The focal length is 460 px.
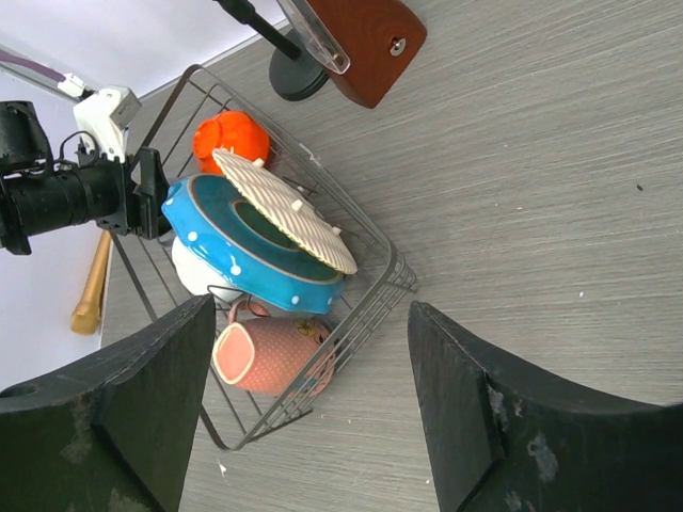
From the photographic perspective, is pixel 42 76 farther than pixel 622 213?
Yes

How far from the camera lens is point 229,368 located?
406 mm

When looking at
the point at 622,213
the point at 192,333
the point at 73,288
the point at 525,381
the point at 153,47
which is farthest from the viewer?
the point at 73,288

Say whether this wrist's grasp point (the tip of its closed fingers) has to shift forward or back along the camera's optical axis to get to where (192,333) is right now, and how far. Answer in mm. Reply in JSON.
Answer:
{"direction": "back", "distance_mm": 25}

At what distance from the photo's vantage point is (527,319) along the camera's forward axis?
401 mm

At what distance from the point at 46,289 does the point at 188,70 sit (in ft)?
1.596

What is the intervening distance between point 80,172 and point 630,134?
0.503m

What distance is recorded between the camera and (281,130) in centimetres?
60.8

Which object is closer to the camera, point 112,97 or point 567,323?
point 567,323

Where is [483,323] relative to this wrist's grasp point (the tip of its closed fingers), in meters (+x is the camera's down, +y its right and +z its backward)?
(0.044, 0.138, -0.271)

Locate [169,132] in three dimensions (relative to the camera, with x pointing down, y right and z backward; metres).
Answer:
(-0.212, -0.298, -0.779)

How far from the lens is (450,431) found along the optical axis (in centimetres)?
10.4

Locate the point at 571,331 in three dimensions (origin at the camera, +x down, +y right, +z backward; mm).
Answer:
(61, 185, -380)

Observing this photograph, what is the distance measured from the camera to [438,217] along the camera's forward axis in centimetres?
46.6

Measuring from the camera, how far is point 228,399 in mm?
566

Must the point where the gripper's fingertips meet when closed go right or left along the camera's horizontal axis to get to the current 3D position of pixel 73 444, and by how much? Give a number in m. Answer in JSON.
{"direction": "left", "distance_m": 0.027}

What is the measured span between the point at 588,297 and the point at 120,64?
80.6 centimetres

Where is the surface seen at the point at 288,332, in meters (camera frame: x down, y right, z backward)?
(0.071, -0.050, -0.429)

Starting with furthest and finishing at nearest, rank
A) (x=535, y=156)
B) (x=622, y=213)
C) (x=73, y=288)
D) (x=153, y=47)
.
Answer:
(x=73, y=288)
(x=153, y=47)
(x=535, y=156)
(x=622, y=213)

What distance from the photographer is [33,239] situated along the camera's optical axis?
30.16 inches

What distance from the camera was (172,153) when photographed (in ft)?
2.486

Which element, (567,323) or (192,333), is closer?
(192,333)

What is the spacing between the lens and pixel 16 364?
0.724 m

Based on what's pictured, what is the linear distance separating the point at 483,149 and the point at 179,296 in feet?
1.518

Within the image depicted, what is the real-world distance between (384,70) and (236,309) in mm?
305

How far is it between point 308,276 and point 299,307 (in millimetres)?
28

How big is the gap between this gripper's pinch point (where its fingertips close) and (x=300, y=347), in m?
0.291
